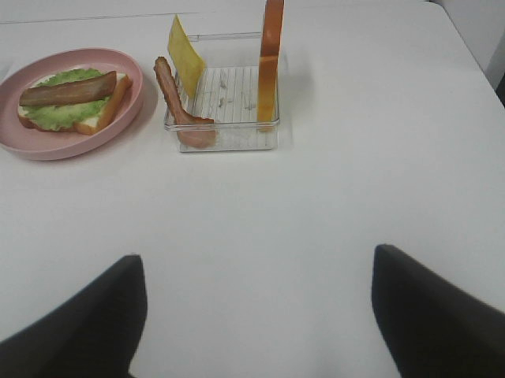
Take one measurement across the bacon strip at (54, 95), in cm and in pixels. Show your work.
True span: about 12.4 cm
Edges: (19, 103), (115, 83)
Span in the image = sqrt((115 - 19)^2 + (103 - 83)^2) = 98 px
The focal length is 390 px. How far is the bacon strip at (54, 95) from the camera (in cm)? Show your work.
Depth = focal length * true span / span in the image = 390 * 12.4 / 98 = 49.3 cm
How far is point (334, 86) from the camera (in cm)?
54.5
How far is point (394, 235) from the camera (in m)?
0.390
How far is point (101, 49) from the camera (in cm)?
58.3
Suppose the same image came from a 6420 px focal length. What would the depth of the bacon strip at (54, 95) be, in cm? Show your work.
Depth = focal length * true span / span in the image = 6420 * 12.4 / 98 = 812.3 cm
